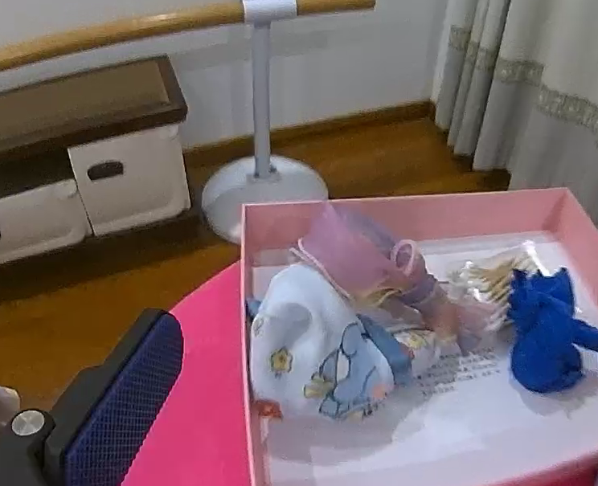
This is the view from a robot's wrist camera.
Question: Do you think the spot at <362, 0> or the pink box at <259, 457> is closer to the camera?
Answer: The pink box at <259, 457>

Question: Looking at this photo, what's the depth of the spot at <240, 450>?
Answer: 0.34m

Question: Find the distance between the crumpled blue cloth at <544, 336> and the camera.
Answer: 0.35m

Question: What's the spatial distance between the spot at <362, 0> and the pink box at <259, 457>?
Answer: 1.24m

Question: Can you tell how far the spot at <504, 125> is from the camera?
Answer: 1.61m

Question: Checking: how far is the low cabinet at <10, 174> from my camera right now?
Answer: 1.23m

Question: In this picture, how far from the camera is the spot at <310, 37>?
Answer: 1.68m

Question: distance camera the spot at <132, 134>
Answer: 1.28m

